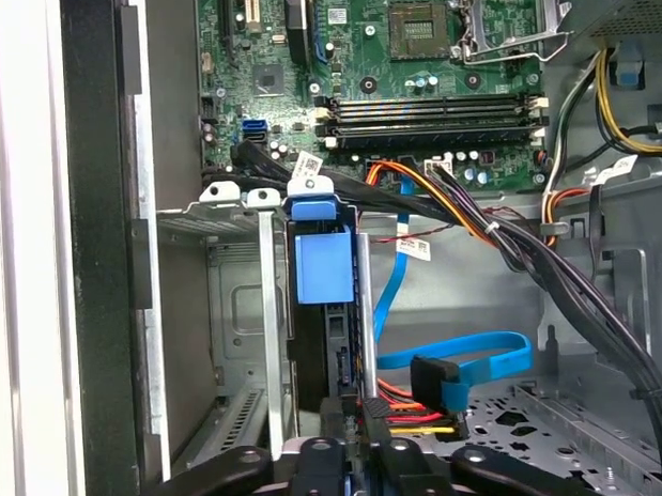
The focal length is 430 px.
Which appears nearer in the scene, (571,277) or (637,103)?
(571,277)

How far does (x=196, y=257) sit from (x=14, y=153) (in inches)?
6.83

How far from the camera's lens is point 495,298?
1.060 feet

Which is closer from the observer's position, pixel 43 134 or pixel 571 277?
pixel 571 277

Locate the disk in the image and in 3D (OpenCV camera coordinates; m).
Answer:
(323, 266), at (-0.003, 0.007, 0.161)

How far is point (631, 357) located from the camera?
192mm

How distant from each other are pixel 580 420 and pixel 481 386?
7.0 cm

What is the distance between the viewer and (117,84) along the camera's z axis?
144 millimetres

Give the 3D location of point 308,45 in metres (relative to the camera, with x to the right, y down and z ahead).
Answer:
(-0.014, -0.126, 0.265)

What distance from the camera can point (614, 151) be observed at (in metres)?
0.313

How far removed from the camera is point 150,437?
14.8 cm

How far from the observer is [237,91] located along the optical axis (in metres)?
0.304

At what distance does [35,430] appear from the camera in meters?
0.313

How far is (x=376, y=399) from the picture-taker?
0.157 metres

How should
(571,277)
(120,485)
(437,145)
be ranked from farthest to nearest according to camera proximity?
(437,145), (571,277), (120,485)

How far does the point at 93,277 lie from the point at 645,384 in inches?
9.14

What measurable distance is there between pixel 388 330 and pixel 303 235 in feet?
0.599

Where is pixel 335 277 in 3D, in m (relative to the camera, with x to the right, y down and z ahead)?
(0.002, 0.011, 0.161)
